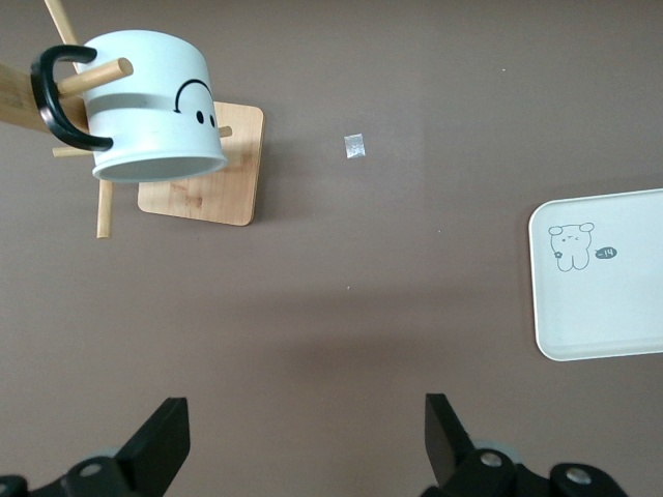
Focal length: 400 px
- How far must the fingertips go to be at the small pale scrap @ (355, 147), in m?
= 0.429
